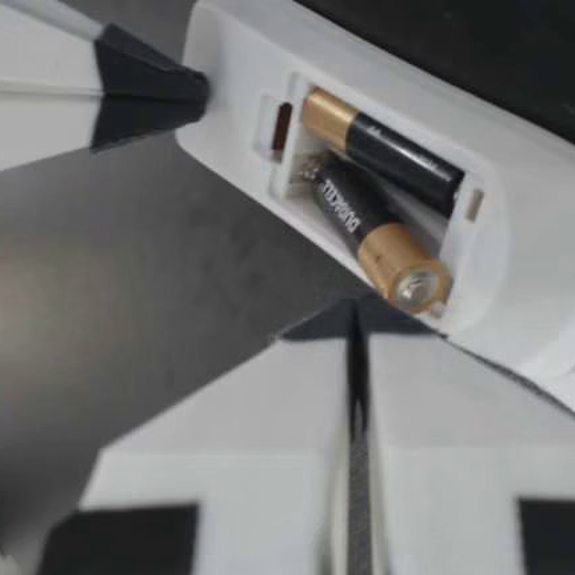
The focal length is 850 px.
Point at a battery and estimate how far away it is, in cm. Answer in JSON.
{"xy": [412, 279], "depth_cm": 17.1}
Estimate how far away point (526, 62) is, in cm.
17.9
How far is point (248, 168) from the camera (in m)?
0.21
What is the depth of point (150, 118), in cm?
21.0
